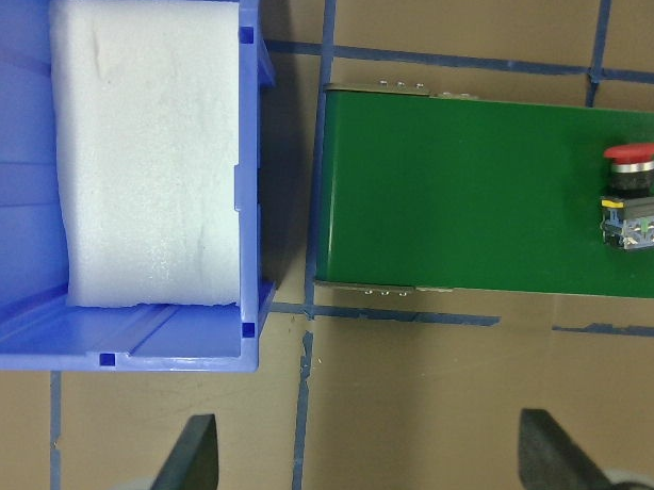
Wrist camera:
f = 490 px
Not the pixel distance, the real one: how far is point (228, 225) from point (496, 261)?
Around 22.7 cm.

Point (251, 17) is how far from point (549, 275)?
Around 29.5 cm.

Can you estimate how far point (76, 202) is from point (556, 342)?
About 46.3 cm apart.

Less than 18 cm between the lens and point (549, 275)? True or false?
False

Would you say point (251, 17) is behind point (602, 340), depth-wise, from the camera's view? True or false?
False

